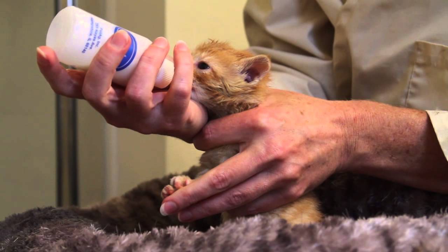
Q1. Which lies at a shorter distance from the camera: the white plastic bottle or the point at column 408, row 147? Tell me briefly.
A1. The white plastic bottle, by the look of it.

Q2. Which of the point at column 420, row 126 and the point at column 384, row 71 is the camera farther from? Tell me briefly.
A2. the point at column 384, row 71

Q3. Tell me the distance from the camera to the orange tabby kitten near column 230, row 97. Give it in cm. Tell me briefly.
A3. Somewhere near 50.9 centimetres.

